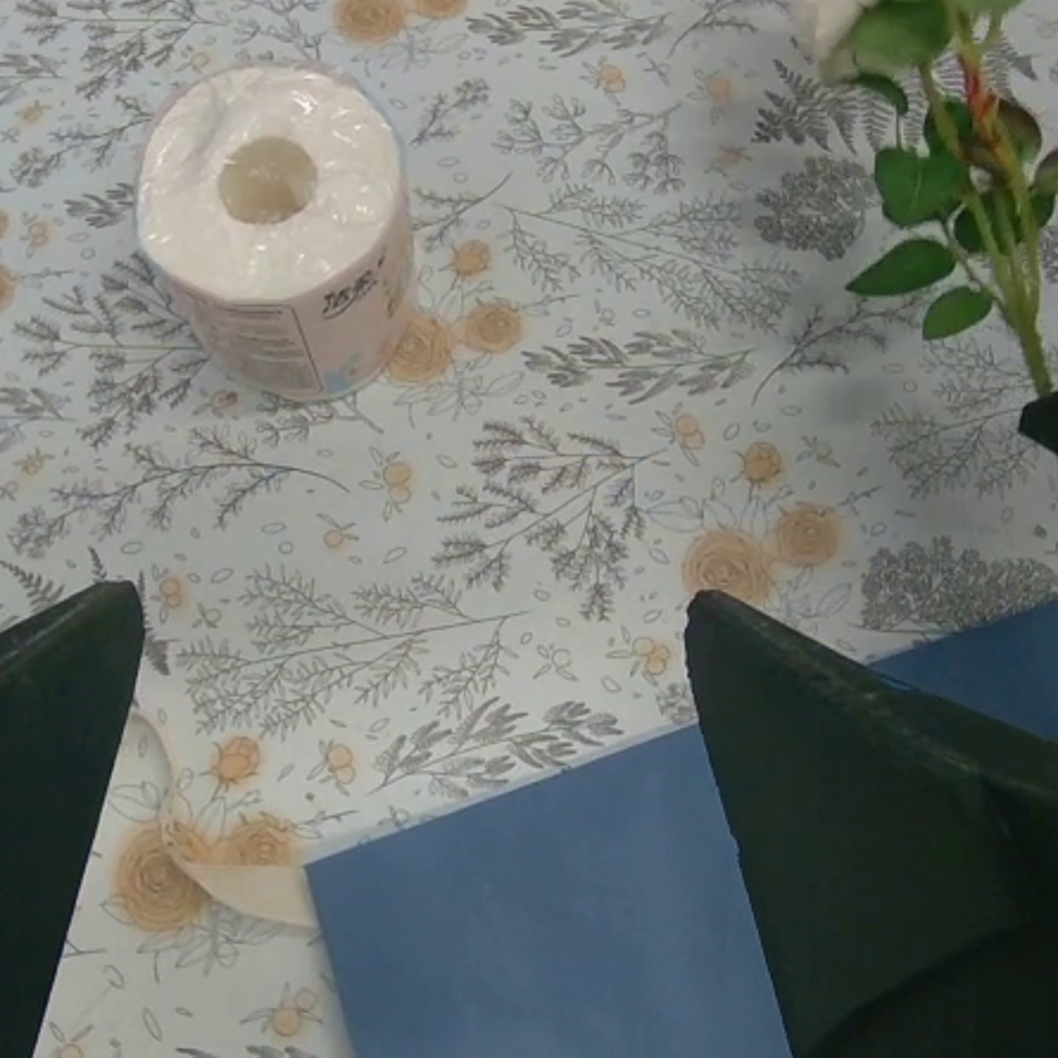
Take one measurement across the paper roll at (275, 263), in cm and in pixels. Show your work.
Actual size ≈ 13.8 cm
Opposite edges: (275, 67), (275, 393)
Size in pixels = 393 - 67 = 326 px
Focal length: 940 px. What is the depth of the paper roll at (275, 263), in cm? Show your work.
Distance from the camera = focal length · actual size / size in pixels = 940 · 13.8 / 326 = 39.8 cm
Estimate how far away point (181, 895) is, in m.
0.392
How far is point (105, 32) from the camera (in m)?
0.518
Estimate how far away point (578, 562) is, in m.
0.425
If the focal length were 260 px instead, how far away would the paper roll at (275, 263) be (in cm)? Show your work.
Distance from the camera = focal length · actual size / size in pixels = 260 · 13.8 / 326 = 11.0 cm
